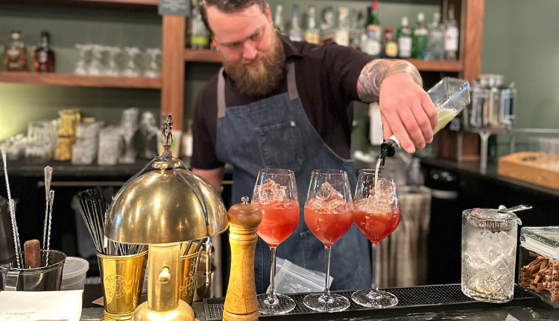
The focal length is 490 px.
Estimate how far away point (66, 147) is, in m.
3.061
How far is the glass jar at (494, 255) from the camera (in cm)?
108.0
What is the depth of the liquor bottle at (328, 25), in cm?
333.2
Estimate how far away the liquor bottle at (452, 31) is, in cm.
332.6
